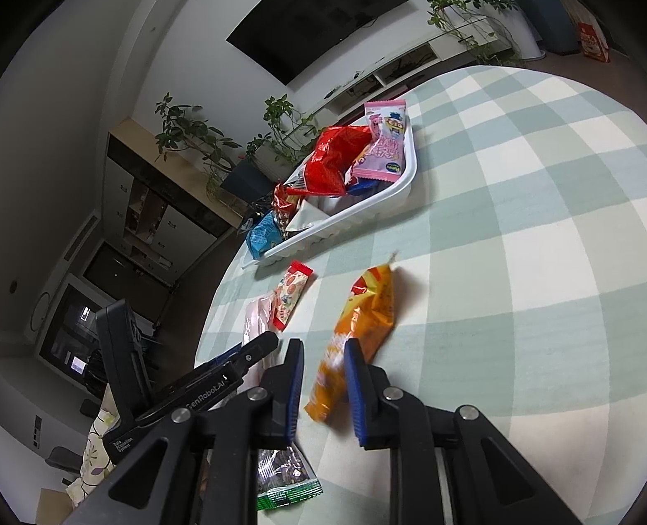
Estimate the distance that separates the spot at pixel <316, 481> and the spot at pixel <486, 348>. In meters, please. I'd say 0.129 m.
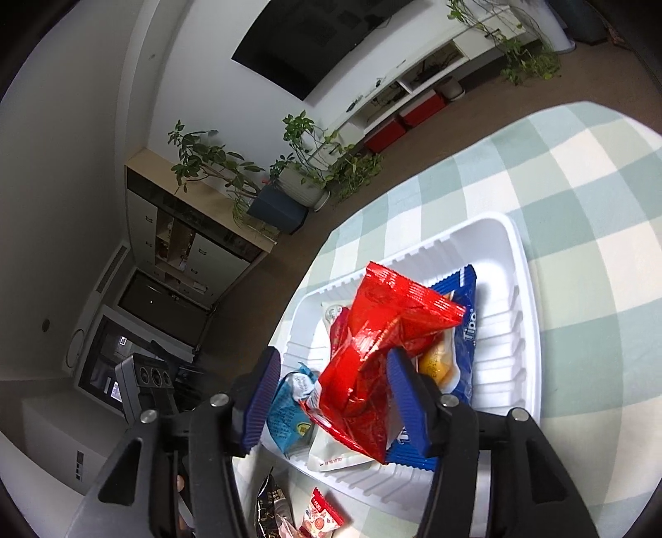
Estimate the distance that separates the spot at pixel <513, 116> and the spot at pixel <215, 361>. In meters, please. I'd say 3.695 m.
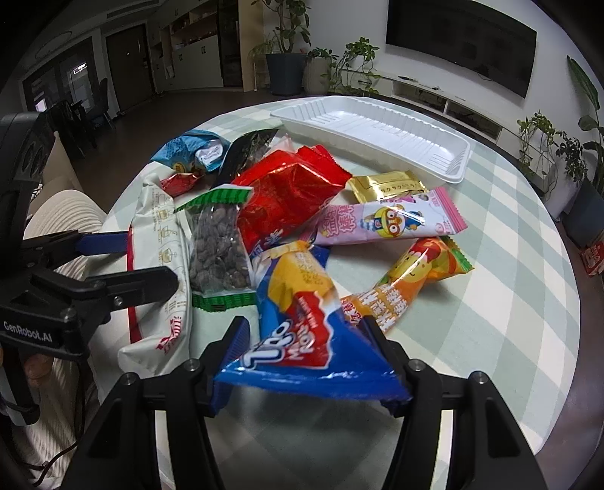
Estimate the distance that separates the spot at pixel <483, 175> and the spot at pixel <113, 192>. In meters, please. I'd say 1.921 m.
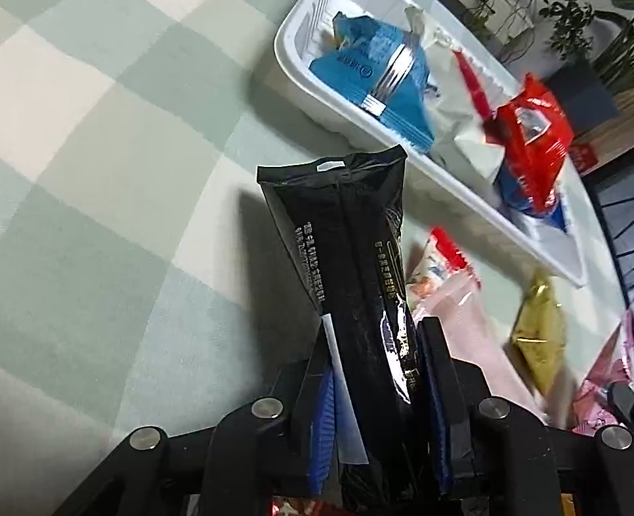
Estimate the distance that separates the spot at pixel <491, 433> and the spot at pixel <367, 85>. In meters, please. I'd say 0.158 m.
